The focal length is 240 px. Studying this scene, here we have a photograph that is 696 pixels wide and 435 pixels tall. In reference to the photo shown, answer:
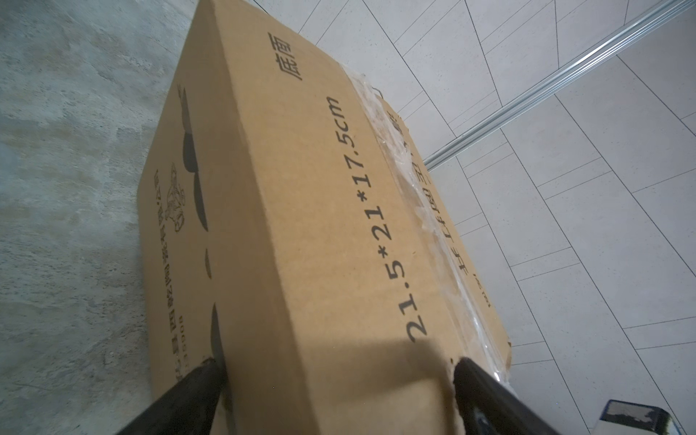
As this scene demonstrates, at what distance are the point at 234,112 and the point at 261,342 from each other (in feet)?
0.250

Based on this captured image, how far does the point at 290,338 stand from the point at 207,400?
0.141 ft

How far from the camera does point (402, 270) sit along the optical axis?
0.341 feet

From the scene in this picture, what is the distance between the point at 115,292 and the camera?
18.4 centimetres

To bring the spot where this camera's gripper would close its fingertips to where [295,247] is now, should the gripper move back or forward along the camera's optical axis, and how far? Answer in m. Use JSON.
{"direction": "back", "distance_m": 0.017}

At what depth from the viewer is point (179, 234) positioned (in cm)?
13.2

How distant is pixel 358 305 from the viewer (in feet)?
0.269

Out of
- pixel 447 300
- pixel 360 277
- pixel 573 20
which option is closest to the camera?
pixel 360 277

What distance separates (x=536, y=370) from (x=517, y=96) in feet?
2.198

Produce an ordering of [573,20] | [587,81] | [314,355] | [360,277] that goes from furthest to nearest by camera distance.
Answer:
[587,81] > [573,20] > [360,277] > [314,355]

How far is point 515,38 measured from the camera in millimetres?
534

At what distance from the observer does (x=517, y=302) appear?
0.631 m

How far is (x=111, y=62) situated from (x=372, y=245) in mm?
341

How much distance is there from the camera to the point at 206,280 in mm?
105

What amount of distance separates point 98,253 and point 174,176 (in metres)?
0.110

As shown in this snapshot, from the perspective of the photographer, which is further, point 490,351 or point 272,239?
point 490,351

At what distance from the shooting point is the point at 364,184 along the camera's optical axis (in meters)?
0.115

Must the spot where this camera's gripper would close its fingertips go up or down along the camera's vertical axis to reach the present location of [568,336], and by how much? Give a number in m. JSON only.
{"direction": "down", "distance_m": 0.172}

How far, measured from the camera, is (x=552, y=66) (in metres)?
0.611

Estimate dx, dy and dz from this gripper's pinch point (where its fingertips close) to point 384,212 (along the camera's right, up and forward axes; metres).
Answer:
(0.023, 0.059, 0.021)

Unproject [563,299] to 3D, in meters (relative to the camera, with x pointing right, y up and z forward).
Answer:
(0.539, -0.149, 0.573)

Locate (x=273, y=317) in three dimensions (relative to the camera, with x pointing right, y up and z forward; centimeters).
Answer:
(-1.8, -2.3, 7.0)

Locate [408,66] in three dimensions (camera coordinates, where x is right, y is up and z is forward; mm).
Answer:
(162, 350, 545)

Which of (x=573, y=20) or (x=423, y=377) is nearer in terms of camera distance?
(x=423, y=377)

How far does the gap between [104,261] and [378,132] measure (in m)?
0.223

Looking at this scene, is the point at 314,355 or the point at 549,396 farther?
the point at 549,396

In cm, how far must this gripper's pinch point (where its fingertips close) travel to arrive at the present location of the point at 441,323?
5.0
